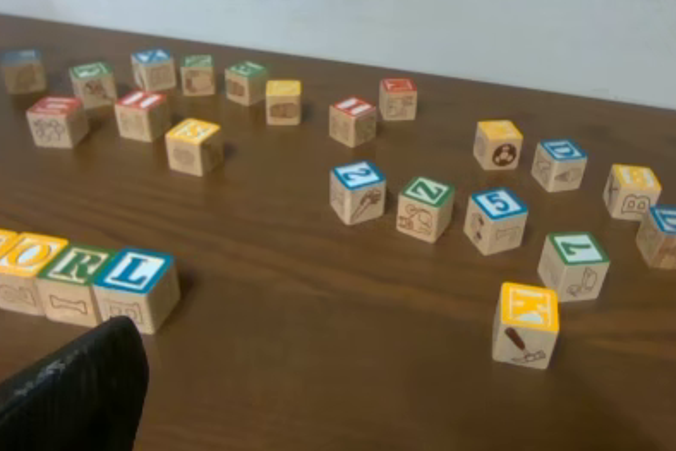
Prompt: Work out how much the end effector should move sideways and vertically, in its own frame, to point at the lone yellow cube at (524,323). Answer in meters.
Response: The in-plane displacement from the gripper axis to the lone yellow cube at (524,323) amounts to 0.057 meters to the right and 0.127 meters down.

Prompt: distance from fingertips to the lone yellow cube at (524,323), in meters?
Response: Around 0.207 meters to the lone yellow cube at (524,323).

